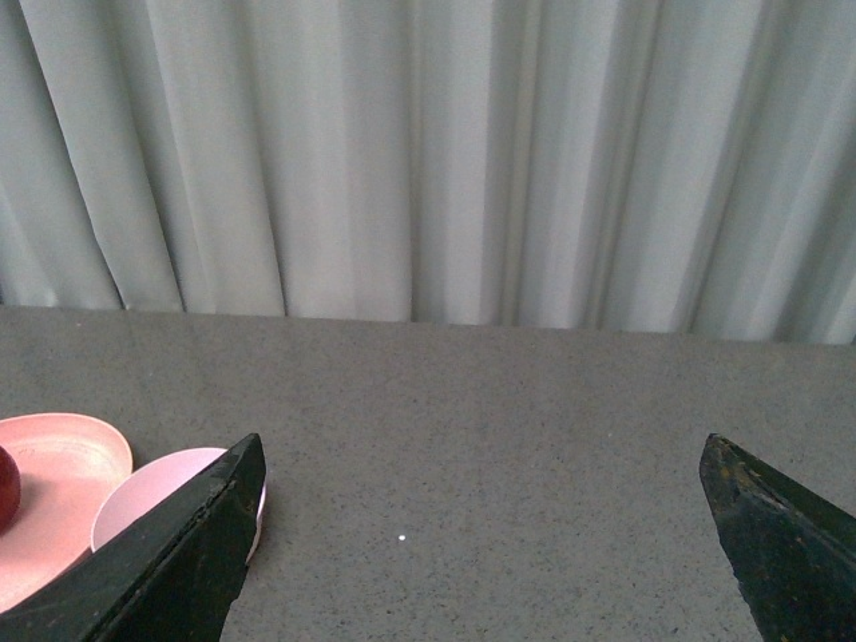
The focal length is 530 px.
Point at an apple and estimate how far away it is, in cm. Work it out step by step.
Pixel: (10, 475)
Opposite edges: (10, 456), (10, 522)
Apparent span = 522 - 456 = 66 px
True span ≈ 5.2 cm
Distance = focal length · true span / apparent span = 530 · 5.2 / 66 = 41.8 cm
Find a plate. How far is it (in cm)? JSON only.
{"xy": [72, 458], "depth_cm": 49.2}
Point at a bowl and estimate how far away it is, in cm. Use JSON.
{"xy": [165, 475], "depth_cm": 43.5}
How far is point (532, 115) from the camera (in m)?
0.632
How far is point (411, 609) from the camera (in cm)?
37.3
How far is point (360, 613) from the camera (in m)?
0.370
